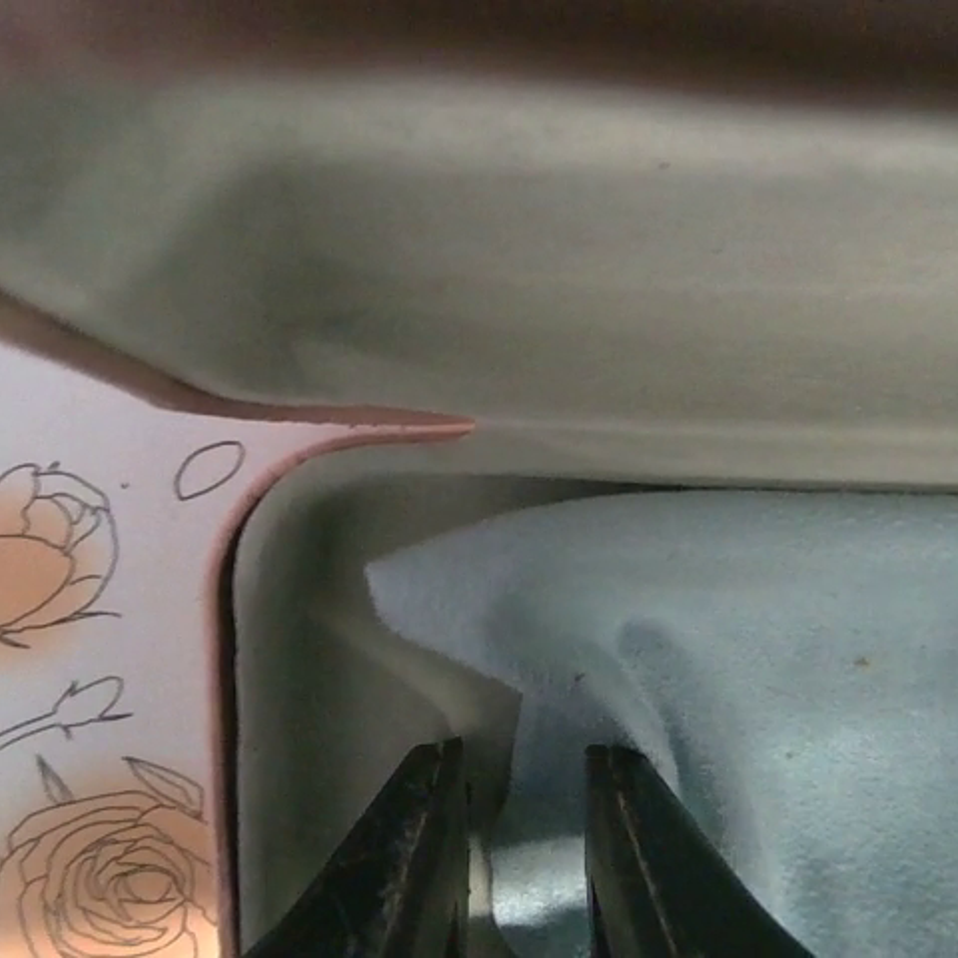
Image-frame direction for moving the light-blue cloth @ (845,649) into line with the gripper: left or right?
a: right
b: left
b

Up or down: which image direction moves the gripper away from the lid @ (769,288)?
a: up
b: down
b

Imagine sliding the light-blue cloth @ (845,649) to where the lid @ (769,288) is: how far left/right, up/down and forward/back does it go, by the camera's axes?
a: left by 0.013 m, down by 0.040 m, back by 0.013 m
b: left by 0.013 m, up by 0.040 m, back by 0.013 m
b

